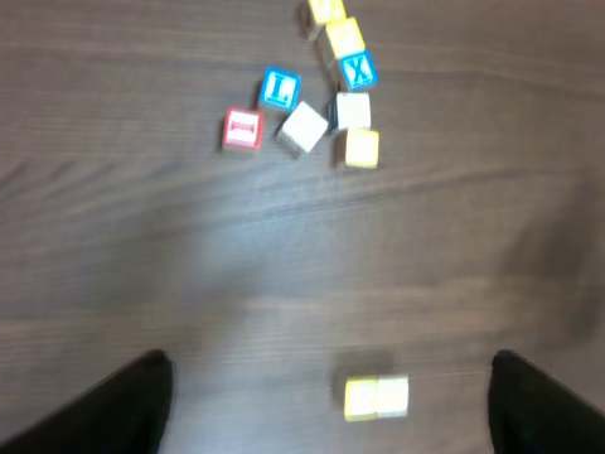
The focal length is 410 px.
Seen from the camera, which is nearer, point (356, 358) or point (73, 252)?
point (73, 252)

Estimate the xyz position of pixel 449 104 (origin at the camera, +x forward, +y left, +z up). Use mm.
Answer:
(414, -152, 127)

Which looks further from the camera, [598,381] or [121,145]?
[598,381]

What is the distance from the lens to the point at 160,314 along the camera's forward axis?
0.349 m

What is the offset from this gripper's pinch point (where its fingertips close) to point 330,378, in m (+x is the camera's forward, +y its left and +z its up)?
(0.285, -0.022, -0.108)

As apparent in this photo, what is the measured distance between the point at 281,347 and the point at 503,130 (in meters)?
0.322

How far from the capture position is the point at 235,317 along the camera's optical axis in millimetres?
362

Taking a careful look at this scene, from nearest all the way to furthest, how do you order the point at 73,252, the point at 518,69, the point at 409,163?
the point at 73,252, the point at 409,163, the point at 518,69

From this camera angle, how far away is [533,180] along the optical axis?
1.428 ft

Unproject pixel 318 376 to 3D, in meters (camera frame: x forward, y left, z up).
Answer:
(0.378, -0.015, -0.138)

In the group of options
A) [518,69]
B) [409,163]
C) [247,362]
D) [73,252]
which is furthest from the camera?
[518,69]

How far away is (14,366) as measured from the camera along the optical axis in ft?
1.064

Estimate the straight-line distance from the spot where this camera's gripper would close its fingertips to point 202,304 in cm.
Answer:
27.8

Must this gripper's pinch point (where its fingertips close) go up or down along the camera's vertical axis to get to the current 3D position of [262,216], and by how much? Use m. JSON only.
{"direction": "up", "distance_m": 0.043}

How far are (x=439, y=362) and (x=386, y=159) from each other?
8.29 inches

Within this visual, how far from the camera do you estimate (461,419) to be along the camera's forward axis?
16.15 inches

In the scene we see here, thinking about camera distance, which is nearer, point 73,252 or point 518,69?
point 73,252

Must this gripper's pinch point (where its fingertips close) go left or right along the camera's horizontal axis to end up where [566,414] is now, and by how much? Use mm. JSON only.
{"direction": "right", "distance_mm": 39}

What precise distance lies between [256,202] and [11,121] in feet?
0.651

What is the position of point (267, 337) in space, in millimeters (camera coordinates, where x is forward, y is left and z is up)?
(368, 31, -99)

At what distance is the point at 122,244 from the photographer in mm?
343

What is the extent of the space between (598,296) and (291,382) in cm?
36.5

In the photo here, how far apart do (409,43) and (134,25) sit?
0.836ft

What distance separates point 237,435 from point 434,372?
198 mm

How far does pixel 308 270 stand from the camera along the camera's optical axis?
0.377 meters

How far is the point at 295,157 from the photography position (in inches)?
14.80

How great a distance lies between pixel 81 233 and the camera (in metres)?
0.337
